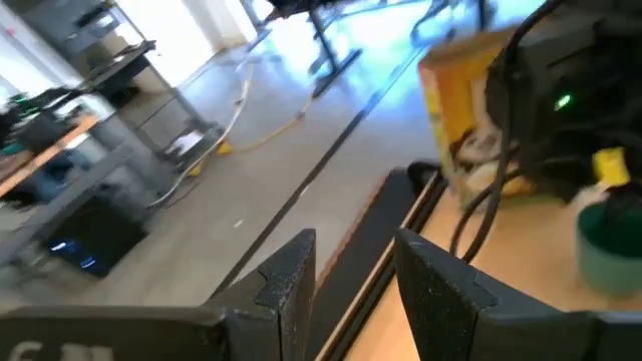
Along the tool's pointing axis, how far past the tip is the teal cup?
194 millimeters.
side-to-side offset of the teal cup from fingertips
Right 282 millimeters.
Should the gripper go up or down in the onboard camera view so it's aimed squarely at the teal cup?
Down.
